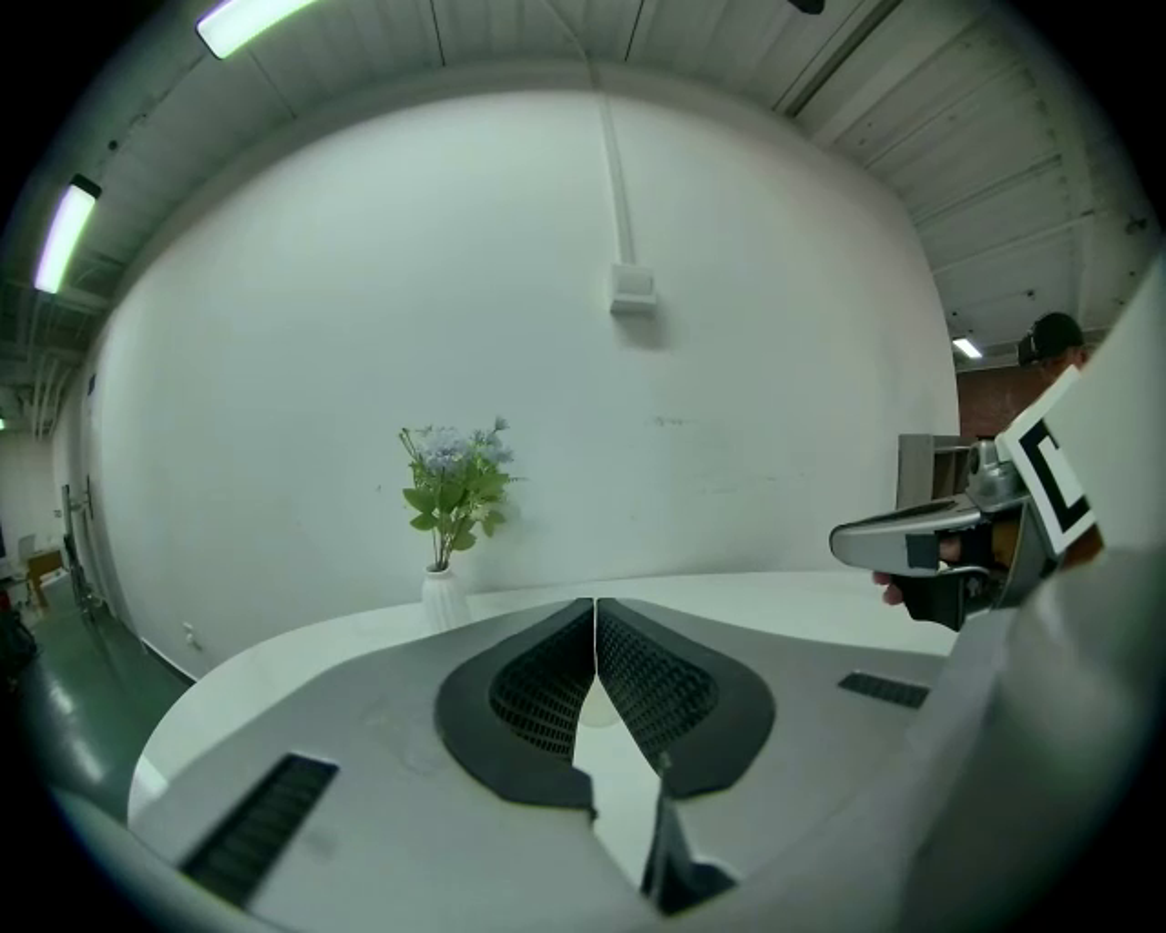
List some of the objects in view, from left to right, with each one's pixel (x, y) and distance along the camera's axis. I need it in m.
- white vase: [443, 600], 0.303 m
- white wall socket box: [633, 287], 0.450 m

